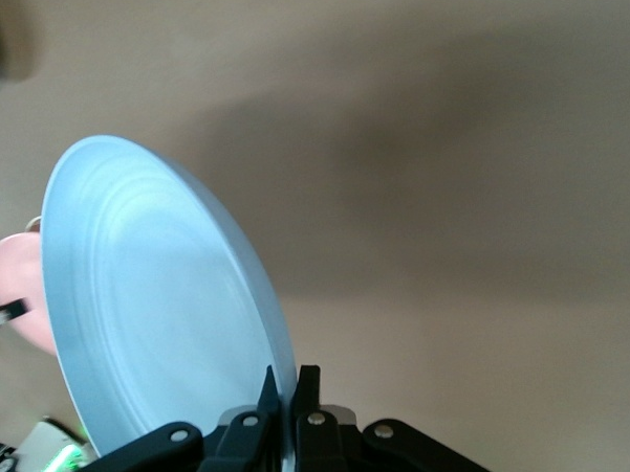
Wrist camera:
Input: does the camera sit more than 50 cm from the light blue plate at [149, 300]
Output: No.
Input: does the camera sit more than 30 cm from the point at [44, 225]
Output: No.
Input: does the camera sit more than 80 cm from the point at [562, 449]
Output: No.
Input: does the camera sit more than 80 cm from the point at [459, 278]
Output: No.
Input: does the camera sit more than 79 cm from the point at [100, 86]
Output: No.
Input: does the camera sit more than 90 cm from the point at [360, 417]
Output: No.
